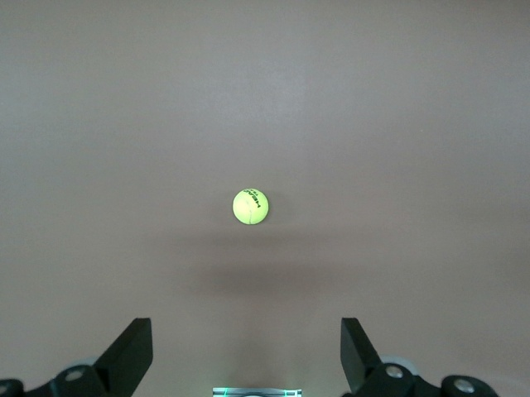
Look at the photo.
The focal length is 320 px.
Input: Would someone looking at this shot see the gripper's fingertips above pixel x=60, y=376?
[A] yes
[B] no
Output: A
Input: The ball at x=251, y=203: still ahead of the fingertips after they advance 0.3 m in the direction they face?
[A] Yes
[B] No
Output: A
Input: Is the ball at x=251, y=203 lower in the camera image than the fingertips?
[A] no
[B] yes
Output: A
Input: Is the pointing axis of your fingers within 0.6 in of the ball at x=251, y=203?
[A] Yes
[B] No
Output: B
